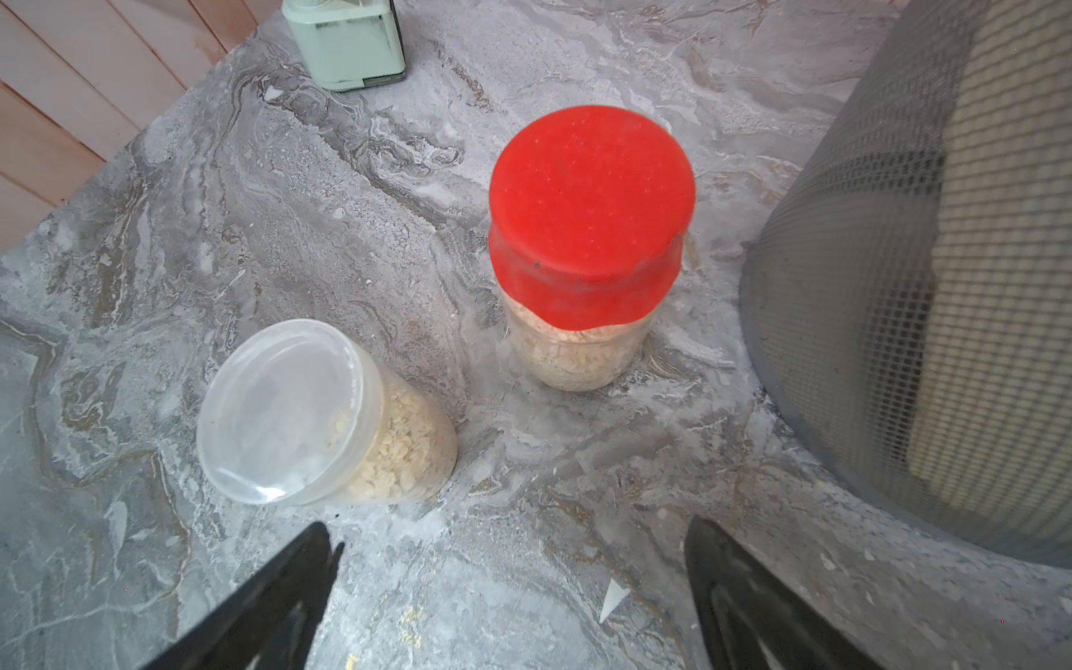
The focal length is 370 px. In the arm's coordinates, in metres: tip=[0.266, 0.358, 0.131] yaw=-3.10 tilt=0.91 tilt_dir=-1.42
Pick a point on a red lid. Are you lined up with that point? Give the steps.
Red lid: at (593, 185)
Spot straight below the gripper: (547, 532)
Gap right in the picture ≈ 0.026 m
Gap up in the picture ≈ 0.094 m
Picture right, in the arm's axes = (cos(yaw), sin(yaw)) = (cos(-3.10), sin(-3.10)) = (-0.999, -0.042)
Picture up, in the arm's axes = (-sin(yaw), cos(yaw)) = (0.042, -0.999)
Move = gap right × picture right + gap up × picture up = 0.026 × (-0.999, -0.042) + 0.094 × (0.042, -0.999) = (-0.022, -0.095) m
New position = tip + move = (0.266, 0.358) + (-0.022, -0.095) = (0.244, 0.263) m
Length of the move = √((-0.022)² + (-0.095)²) = 0.098 m
Lined up (within 0.02 m)? 0.098 ≥ 0.02, so no
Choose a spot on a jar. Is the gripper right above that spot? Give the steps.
Jar: at (314, 426)
Spot straight below the gripper: (547, 532)
Gap right in the picture ≈ -0.062 m
Gap up in the picture ≈ 0.029 m
Picture right, in the arm's axes = (cos(yaw), sin(yaw)) = (cos(-3.10), sin(-3.10)) = (-0.999, -0.042)
Picture up, in the arm's axes = (-sin(yaw), cos(yaw)) = (0.042, -0.999)
Move = gap right × picture right + gap up × picture up = -0.062 × (-0.999, -0.042) + 0.029 × (0.042, -0.999) = (0.063, -0.026) m
New position = tip + move = (0.266, 0.358) + (0.063, -0.026) = (0.329, 0.332) m
Length of the move = √(0.063² + (-0.026)²) = 0.068 m
Lined up (within 0.02 m)? 0.068 ≥ 0.02, so no
